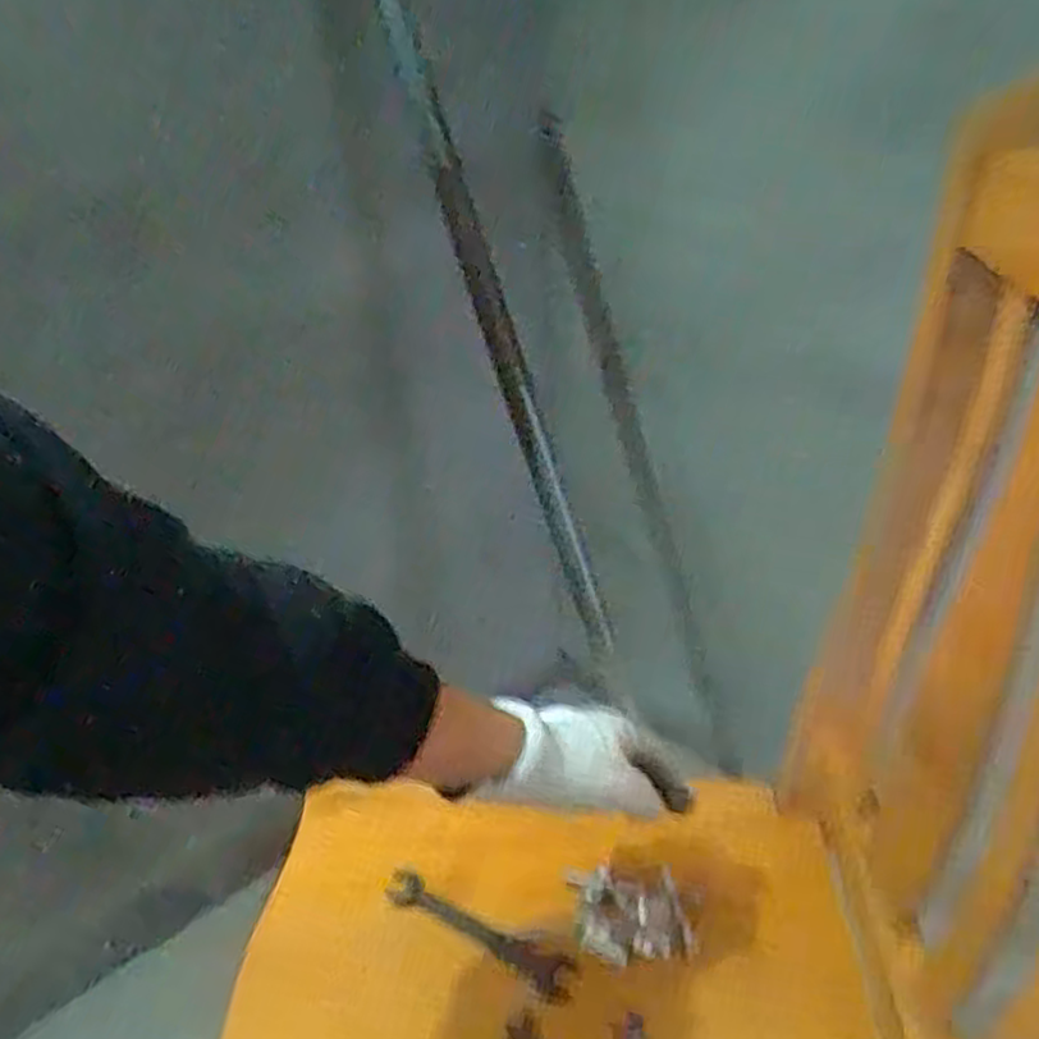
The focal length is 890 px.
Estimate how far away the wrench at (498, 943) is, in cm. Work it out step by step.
Edge pixels: (387, 887), (566, 982)
Actual span across the view ~ 13.1 cm
Span in pixels = sqrt((566 - 387)**2 + (982 - 887)**2) = 203 px
Depth = focal length * actual span / span in pixels = 890 * 13.1 / 203 = 57.4 cm
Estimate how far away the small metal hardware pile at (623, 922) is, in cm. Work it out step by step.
Edge pixels: (573, 922), (692, 923)
Actual span across the view ~ 7.8 cm
Span in pixels = sqrt((692 - 573)**2 + (923 - 922)**2) = 119 px
Depth = focal length * actual span / span in pixels = 890 * 7.8 / 119 = 58.3 cm
